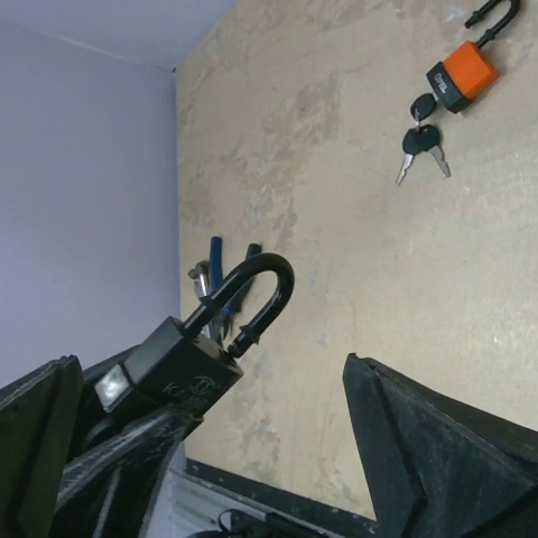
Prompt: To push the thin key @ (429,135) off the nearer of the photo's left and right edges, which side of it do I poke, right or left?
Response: left

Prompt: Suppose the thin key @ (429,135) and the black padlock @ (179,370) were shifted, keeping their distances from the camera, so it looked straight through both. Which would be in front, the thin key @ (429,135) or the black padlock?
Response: the black padlock

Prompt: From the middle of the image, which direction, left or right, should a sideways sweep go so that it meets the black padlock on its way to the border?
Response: left

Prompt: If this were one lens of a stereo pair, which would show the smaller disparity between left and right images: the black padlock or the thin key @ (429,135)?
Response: the thin key

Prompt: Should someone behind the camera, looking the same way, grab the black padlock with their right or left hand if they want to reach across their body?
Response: right

